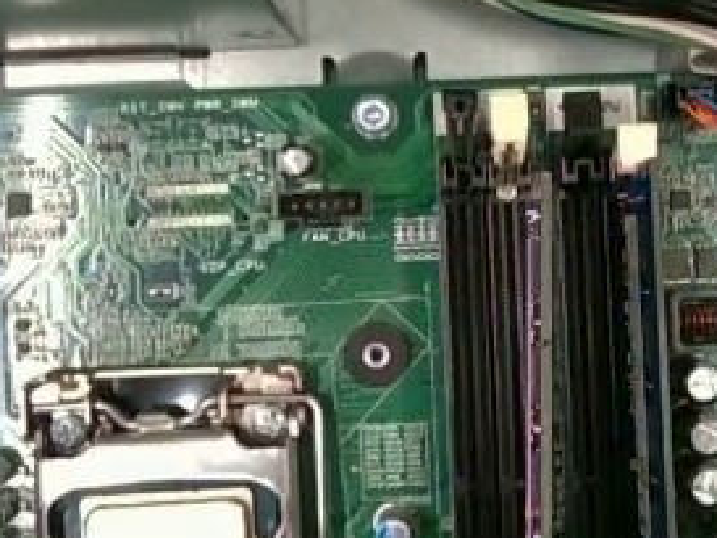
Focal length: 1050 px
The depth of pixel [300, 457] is 191 mm.
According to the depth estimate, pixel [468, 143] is 183 mm from the camera.
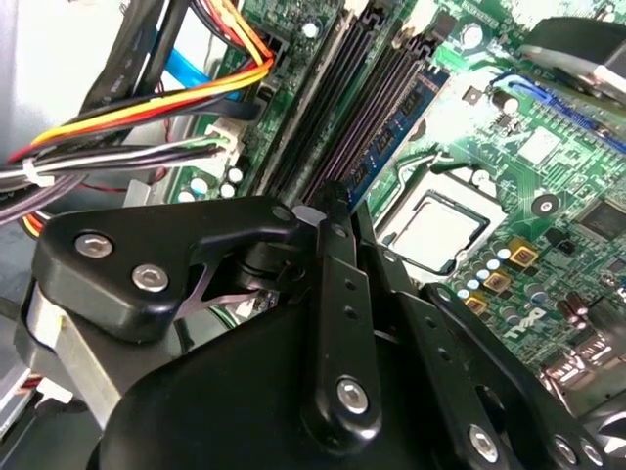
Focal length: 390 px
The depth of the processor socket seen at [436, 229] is 182 mm.
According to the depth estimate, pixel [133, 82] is 110 mm from the camera.
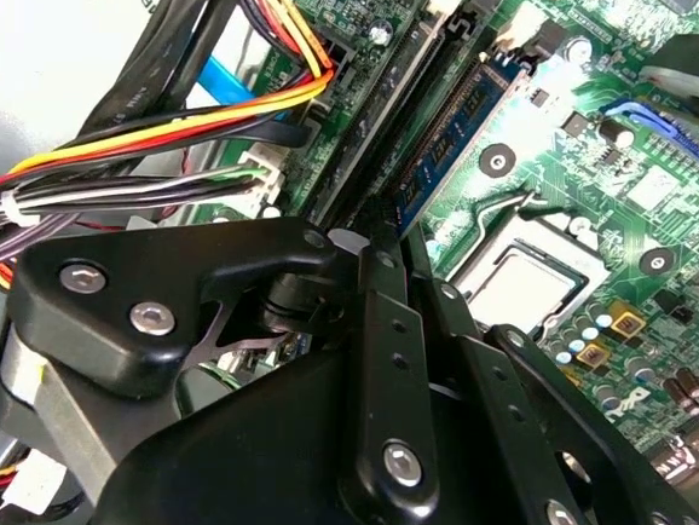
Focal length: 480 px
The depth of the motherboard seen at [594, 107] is 148 mm.
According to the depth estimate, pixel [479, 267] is 174 mm from the camera.
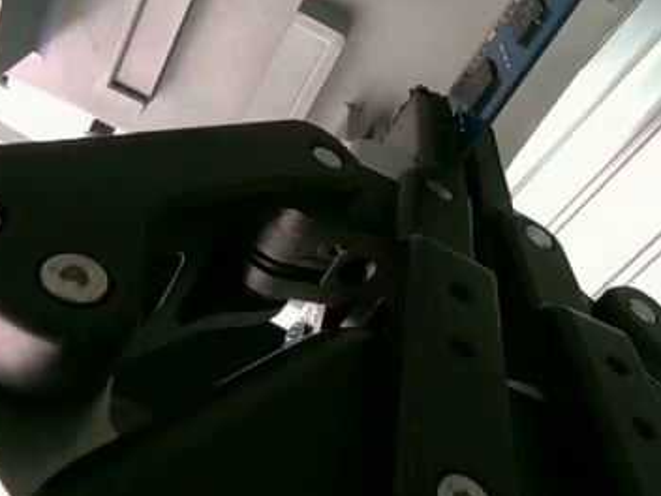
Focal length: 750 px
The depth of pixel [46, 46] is 252 mm.
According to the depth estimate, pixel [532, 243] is 129 mm from the camera.
